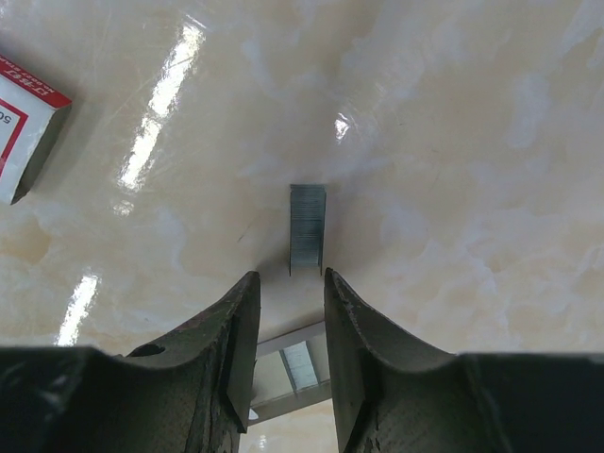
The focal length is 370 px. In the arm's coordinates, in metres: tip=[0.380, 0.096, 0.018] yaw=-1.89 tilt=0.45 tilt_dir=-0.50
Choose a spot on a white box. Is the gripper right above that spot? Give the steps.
White box: pixel (34, 110)
Going straight down, the gripper lands at: (292, 275)
Error right in the picture ≈ -0.075 m
Error up in the picture ≈ 0.067 m
Picture right, in the arm's axes = (cos(yaw), sin(yaw)) = (cos(-1.89), sin(-1.89)) = (-0.314, -0.949)
Picture up, in the arm's axes = (-sin(yaw), cos(yaw)) = (0.949, -0.314)
Move = error right * picture right + error up * picture up = -0.075 * (-0.314, -0.949) + 0.067 * (0.949, -0.314) = (0.087, 0.050) m
Goal = tip + move = (0.380, 0.096) + (0.087, 0.050) = (0.467, 0.146) m
Length of the move = sqrt(0.087^2 + 0.050^2) = 0.100 m
Lined up (within 0.02 m)? 0.100 >= 0.02, so no
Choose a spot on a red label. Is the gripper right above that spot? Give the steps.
Red label: pixel (53, 98)
Going straight down, the gripper lands at: (292, 275)
Error right in the picture ≈ -0.072 m
Error up in the picture ≈ 0.070 m
Picture right, in the arm's axes = (cos(yaw), sin(yaw)) = (cos(-1.89), sin(-1.89)) = (-0.314, -0.949)
Picture up, in the arm's axes = (-sin(yaw), cos(yaw)) = (0.949, -0.314)
Move = error right * picture right + error up * picture up = -0.072 * (-0.314, -0.949) + 0.070 * (0.949, -0.314) = (0.089, 0.046) m
Goal = tip + move = (0.380, 0.096) + (0.089, 0.046) = (0.469, 0.142) m
Length of the move = sqrt(0.089^2 + 0.046^2) = 0.100 m
Lined up (within 0.02 m)? 0.100 >= 0.02, so no
